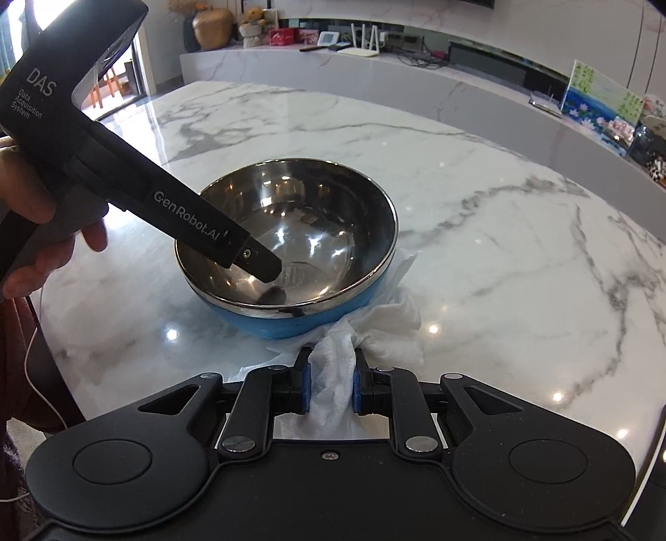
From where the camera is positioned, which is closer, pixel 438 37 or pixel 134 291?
pixel 134 291

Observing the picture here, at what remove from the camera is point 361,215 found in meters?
0.194

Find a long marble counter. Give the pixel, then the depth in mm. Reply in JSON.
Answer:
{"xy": [416, 71], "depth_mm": 1130}

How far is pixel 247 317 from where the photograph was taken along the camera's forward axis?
0.130 meters

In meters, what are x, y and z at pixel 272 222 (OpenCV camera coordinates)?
(-0.041, -0.040, 0.210)

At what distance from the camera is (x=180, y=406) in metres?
0.074

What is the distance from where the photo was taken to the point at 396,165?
34.8 cm

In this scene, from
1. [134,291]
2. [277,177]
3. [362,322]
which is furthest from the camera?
[134,291]

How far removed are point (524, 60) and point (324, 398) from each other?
1.704 m

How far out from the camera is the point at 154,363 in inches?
7.43

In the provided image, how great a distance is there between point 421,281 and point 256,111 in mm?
421

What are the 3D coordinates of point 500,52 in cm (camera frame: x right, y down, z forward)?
(82.9, -112.2, 105.1)

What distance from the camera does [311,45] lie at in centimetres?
144.3

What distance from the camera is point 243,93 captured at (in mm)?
551

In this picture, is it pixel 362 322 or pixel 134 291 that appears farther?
pixel 134 291

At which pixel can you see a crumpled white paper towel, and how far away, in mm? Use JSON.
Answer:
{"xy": [375, 329], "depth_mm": 145}

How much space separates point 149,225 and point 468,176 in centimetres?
37.0

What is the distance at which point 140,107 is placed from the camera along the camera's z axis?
57.3 cm

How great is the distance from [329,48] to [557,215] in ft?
5.275
